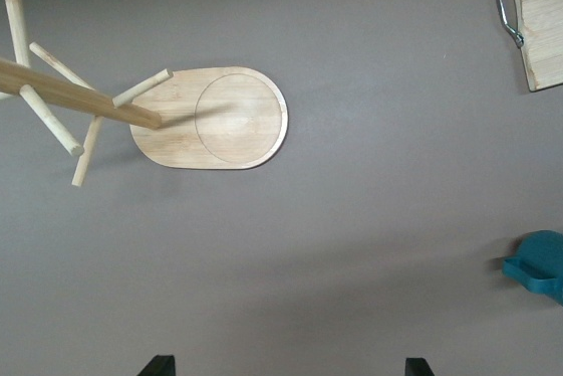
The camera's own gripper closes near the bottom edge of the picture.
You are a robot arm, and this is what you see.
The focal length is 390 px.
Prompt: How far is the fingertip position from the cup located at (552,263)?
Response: Around 402 mm

